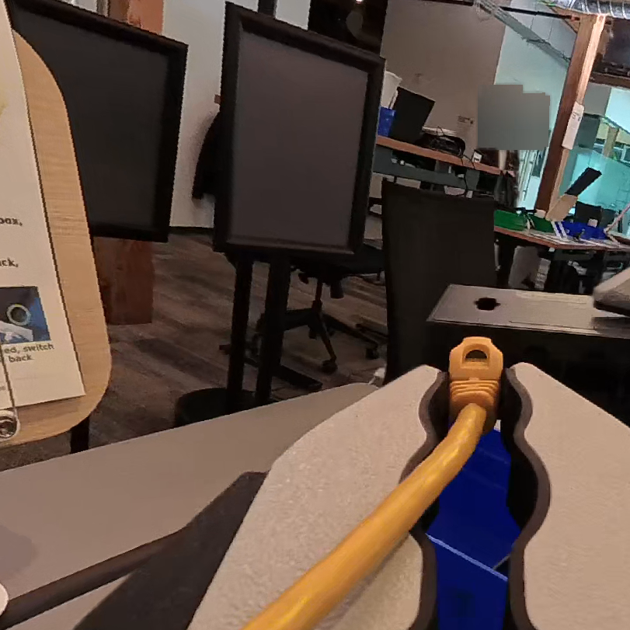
(1) Work out how far the point at 346,161 is from the camera's viewpoint. Report lengths in inches. Answer in JSON.
Solution: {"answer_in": 41.4}
(2) How far are the point at 262,283 and the point at 483,395 from each other? Report lengths in inches. Answer in JSON.
Solution: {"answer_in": 169.7}
(3) which one is more distant the point at 262,283 or the point at 483,395
Answer in JSON.
Solution: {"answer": "point at 262,283"}
(4) What's the z-distance of the point at 177,84 from the camera? Report lengths in inches. Answer in JSON.
Solution: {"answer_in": 45.2}
(5) Tell me how far into the scene the point at 295,345 sits, measured from the camera. Report lengths in inches. Answer in JSON.
Solution: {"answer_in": 134.8}
